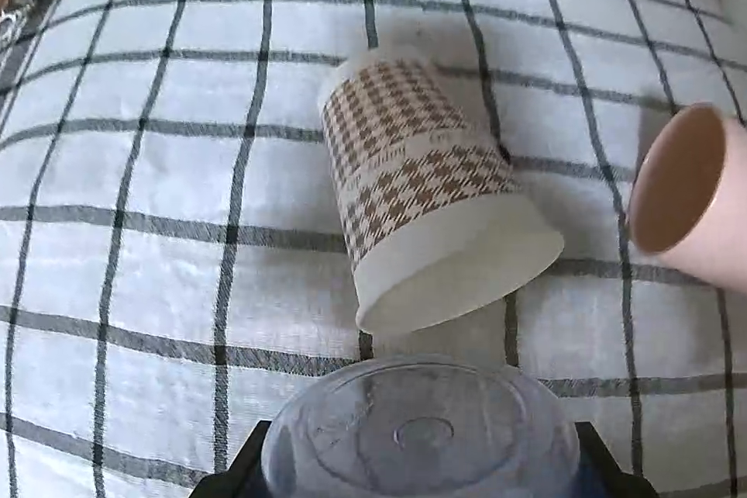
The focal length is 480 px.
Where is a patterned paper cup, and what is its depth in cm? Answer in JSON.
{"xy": [444, 233], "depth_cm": 13.0}
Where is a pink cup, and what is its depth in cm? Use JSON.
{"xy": [715, 205], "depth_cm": 14.7}
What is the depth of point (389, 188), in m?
0.139
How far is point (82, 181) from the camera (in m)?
0.191
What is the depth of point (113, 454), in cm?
16.7
